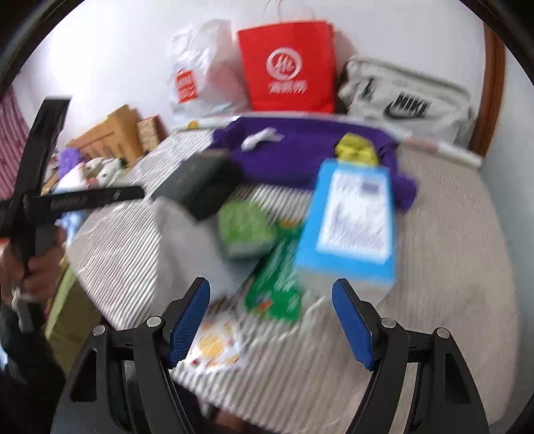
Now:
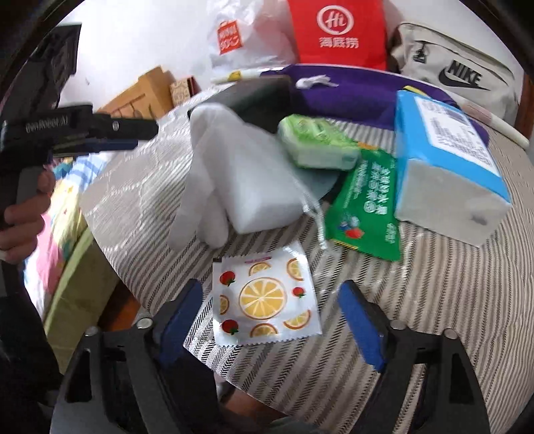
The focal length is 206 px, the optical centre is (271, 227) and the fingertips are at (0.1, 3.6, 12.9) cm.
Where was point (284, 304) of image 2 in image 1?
[223, 350]
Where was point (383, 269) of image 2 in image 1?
[286, 330]
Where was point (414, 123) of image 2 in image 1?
[315, 217]
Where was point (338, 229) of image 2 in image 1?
[254, 305]
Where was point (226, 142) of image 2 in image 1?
[178, 248]
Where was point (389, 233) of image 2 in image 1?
[291, 303]
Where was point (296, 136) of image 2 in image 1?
[226, 231]
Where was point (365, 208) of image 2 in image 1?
[275, 287]
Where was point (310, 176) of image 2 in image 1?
[236, 264]
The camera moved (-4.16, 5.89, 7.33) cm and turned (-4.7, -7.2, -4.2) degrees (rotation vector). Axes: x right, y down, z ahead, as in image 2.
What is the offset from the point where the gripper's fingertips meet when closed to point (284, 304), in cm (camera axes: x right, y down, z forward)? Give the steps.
Same point in image 1: (223, 350)
Lens distortion: too large to triangulate
Depth by eye ~ 12.0 cm
Right of the camera ~ 0.8 cm
Down from the camera ~ 4.8 cm
Offset = (right, down, depth) - fingertips = (0.8, 4.8, 12.0) - (0.1, 3.6, 12.9) = (0.7, 1.2, -0.9) cm
Is that point where the fingertips would close? yes
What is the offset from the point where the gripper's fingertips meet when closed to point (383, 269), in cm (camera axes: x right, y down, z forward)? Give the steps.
Same point in image 1: (286, 330)
Lens distortion: too large to triangulate
Depth by eye ~ 11.9 cm
Right of the camera ~ 7.4 cm
Down from the camera ~ 2.8 cm
Offset = (right, down, depth) - fingertips = (7.4, 2.8, 11.9) - (0.1, 3.6, 12.9) = (7.3, -0.8, -1.0) cm
Is that point where the fingertips would close? no
